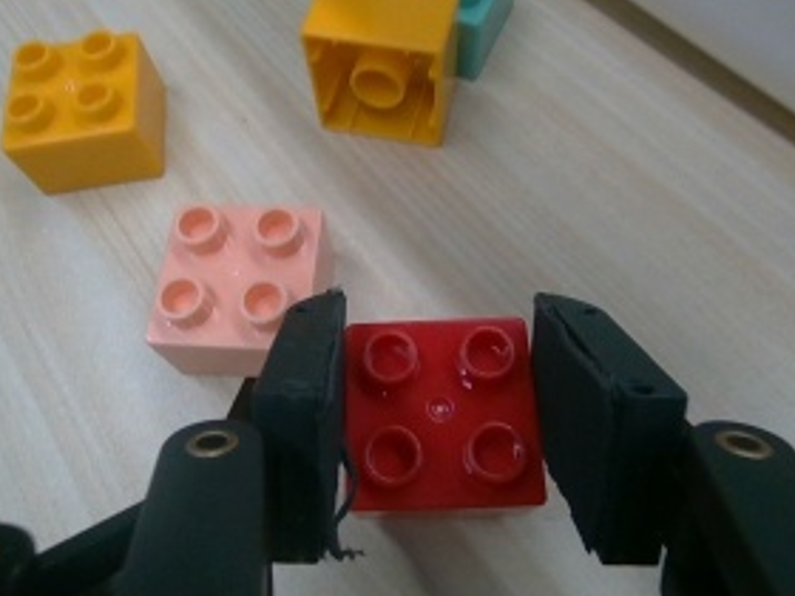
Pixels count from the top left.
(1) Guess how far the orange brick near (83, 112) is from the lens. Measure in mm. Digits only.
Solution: 138
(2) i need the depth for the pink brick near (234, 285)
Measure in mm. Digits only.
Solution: 121
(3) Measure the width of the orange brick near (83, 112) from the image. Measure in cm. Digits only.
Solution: 3.7
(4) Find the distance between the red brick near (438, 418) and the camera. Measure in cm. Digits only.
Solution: 9.6
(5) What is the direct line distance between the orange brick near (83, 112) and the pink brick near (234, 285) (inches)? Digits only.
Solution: 2.3
